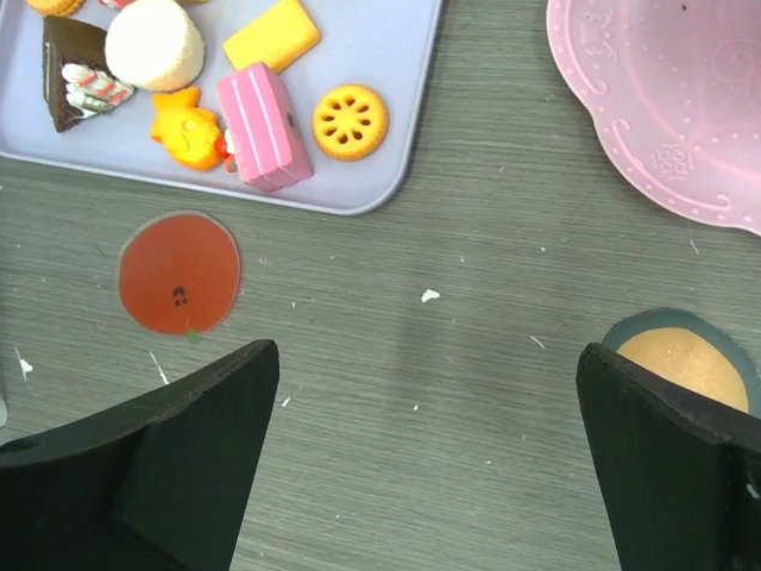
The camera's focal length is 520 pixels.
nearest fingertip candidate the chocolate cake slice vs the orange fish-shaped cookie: orange fish-shaped cookie
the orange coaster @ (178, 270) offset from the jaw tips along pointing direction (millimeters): 136
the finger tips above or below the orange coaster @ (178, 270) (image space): below
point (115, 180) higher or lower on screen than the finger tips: higher
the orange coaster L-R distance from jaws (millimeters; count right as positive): -157
